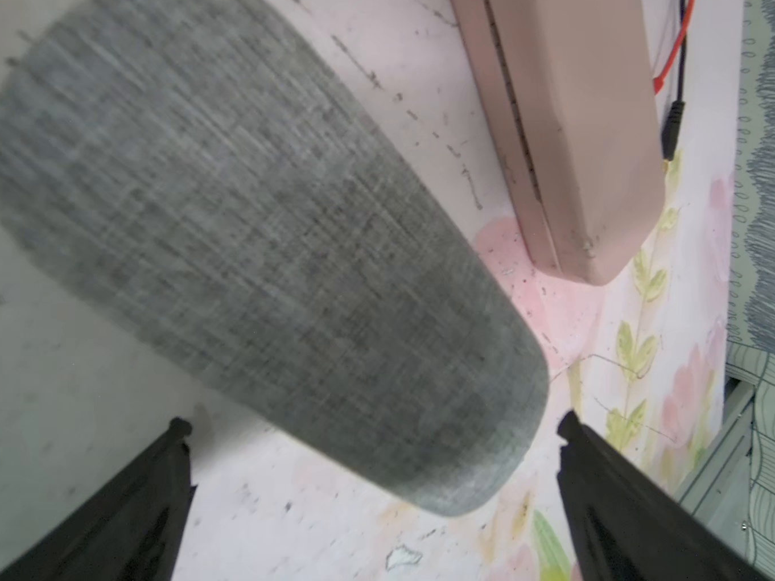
> Which side of the fingers is the grey fabric eyeglass case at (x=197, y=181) on, and how far over?
(1) right 0.031 meters
(2) left 0.031 meters
2
> I want to point straight at the grey fabric eyeglass case. In my camera view, up or down?
(1) up
(2) down
1
> What's the z-distance of the grey fabric eyeglass case from the camera?
(1) 0.065 meters
(2) 0.033 meters
1
